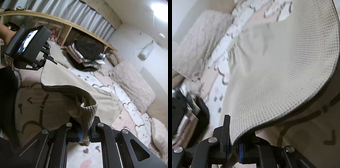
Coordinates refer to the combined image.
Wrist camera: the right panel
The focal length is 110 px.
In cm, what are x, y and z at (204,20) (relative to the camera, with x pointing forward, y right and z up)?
(80.6, -43.4, 58.6)

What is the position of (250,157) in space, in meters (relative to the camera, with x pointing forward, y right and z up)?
(0.064, -0.001, -0.050)

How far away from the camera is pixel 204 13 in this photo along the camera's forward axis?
2.724 feet

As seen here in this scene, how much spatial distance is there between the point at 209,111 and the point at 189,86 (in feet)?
1.159

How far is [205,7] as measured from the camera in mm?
989

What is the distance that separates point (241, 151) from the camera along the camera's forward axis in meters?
0.069

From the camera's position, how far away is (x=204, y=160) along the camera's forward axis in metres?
0.050

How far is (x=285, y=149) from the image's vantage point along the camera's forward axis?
67 mm

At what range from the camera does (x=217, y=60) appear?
689 millimetres

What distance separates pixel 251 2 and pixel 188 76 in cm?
79.2

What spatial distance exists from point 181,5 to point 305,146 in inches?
60.02

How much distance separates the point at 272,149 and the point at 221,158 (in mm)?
37

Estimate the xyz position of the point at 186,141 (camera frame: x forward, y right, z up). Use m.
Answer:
(0.364, -0.288, -0.254)

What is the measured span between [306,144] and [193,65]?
894mm

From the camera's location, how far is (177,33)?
0.916m

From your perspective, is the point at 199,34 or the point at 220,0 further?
the point at 220,0

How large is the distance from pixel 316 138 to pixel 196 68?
887 millimetres

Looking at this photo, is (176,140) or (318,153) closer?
(318,153)

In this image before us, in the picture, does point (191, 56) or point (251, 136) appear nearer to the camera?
point (251, 136)

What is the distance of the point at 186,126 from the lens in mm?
362

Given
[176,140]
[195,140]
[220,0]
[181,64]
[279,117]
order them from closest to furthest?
[279,117]
[176,140]
[195,140]
[181,64]
[220,0]

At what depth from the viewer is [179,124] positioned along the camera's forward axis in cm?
36.2

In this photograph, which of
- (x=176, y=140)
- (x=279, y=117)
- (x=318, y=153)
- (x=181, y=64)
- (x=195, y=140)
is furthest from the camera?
(x=181, y=64)
